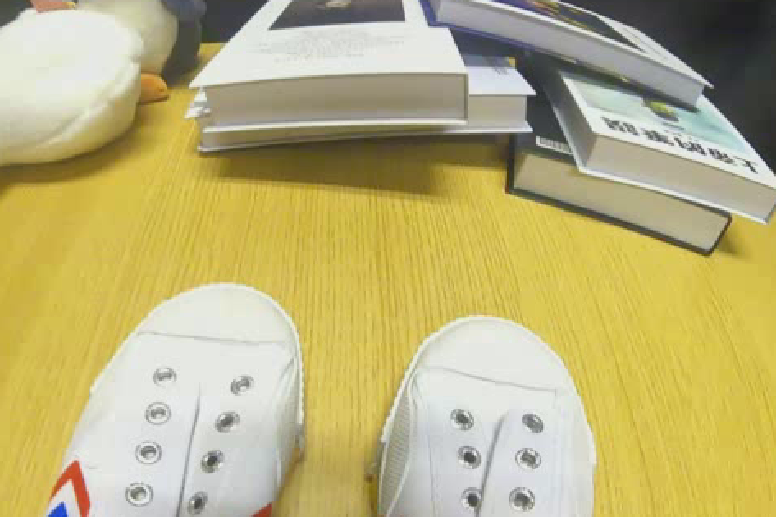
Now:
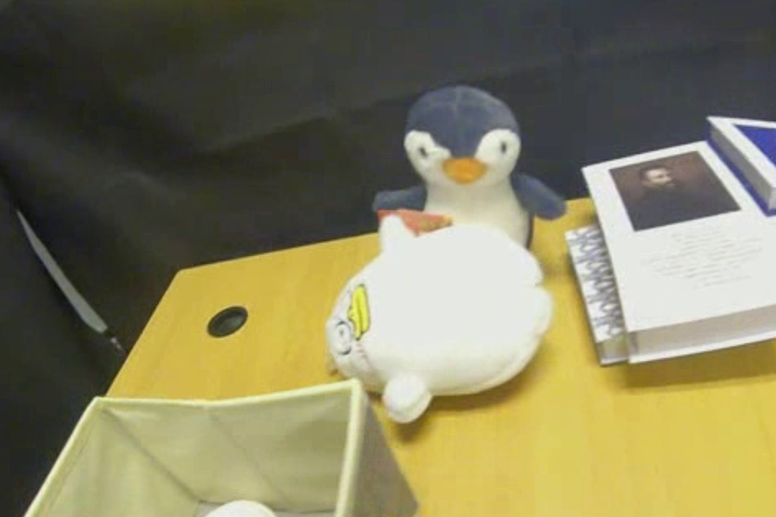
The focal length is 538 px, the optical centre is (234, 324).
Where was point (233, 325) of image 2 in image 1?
out of view
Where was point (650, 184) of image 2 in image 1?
[323, 7]
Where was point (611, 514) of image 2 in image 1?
[134, 288]
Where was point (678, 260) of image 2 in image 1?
[292, 44]
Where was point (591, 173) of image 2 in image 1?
[274, 2]
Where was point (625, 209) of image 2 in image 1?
[277, 18]
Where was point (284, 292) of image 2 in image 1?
out of view
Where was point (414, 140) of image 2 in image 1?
out of view
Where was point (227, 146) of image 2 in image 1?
out of view
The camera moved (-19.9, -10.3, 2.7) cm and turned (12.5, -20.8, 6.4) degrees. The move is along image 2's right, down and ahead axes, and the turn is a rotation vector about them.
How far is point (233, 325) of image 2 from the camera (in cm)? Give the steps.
Same point in image 1: out of view, so can't triangulate
Depth by eye ≈ 65.2 cm
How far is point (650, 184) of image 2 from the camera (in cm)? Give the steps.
Same point in image 1: (323, 7)
Lens distortion: too large to triangulate
Depth by eye ≈ 38.9 cm
